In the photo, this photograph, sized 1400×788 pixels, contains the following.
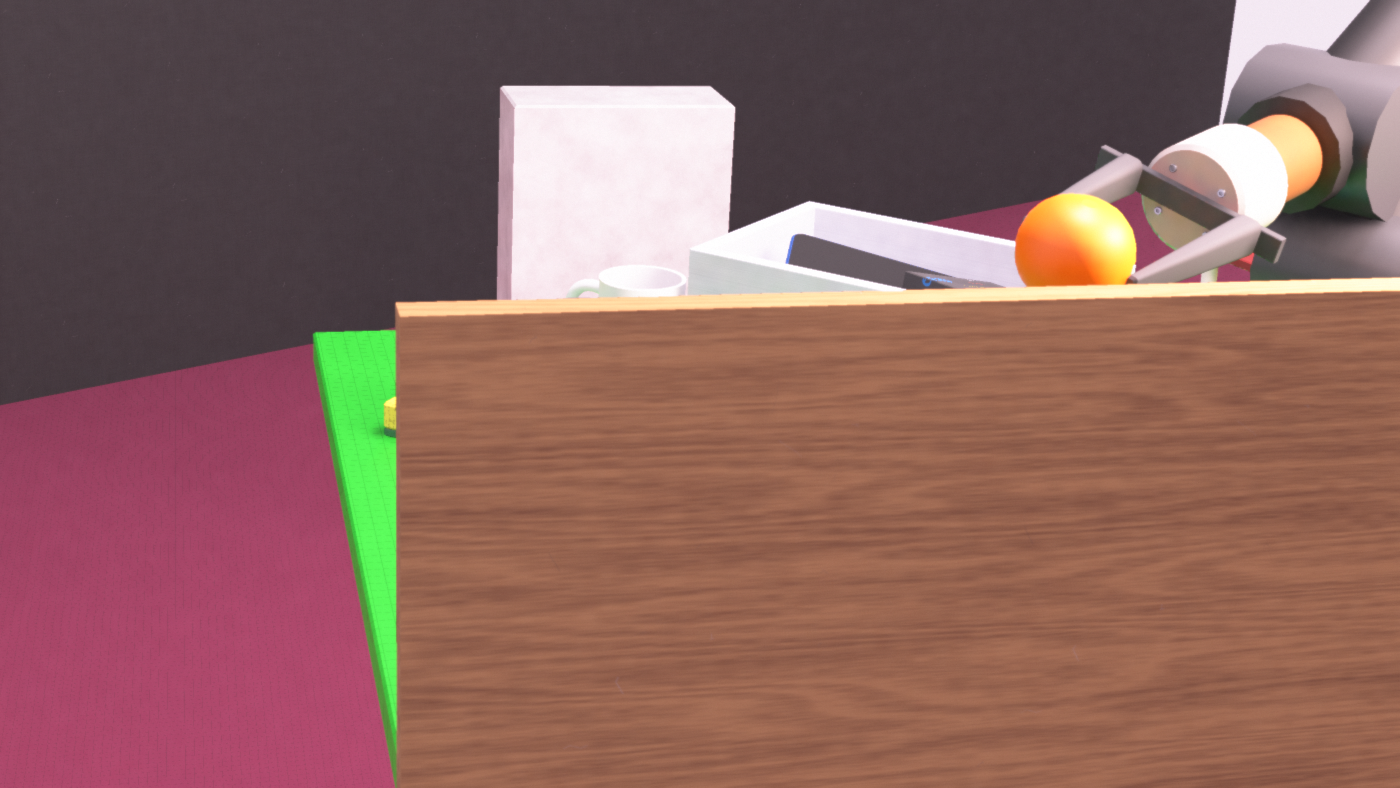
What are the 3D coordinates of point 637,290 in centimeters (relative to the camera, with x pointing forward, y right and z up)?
(161.7, -5.0, 8.3)

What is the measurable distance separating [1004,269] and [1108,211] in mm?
583

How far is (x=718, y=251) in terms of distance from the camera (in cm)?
160.7

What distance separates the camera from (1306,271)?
132.0cm

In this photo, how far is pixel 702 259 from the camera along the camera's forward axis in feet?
5.270

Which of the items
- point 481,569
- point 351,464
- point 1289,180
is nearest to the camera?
point 481,569

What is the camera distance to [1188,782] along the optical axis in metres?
1.071

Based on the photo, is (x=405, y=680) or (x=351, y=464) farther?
(x=351, y=464)

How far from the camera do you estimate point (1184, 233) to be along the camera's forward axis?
121.2cm

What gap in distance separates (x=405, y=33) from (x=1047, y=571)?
3.723 m

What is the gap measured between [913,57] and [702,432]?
4845 mm

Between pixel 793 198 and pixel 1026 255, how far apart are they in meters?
4.418

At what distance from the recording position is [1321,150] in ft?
4.153

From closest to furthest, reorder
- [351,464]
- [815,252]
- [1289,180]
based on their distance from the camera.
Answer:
[1289,180] < [351,464] < [815,252]

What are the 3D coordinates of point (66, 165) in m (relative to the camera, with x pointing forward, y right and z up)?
(4.080, -1.280, 0.462)

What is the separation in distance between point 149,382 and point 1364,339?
3629 millimetres

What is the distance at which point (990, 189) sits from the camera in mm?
6035

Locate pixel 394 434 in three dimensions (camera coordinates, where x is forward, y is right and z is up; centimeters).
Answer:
(152.2, -23.0, -3.1)

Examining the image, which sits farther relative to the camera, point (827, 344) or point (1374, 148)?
point (1374, 148)

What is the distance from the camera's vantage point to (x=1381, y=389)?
101.5 centimetres

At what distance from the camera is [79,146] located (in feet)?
13.407

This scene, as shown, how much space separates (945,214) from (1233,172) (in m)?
4.786

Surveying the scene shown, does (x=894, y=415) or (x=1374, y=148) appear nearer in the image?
(x=894, y=415)
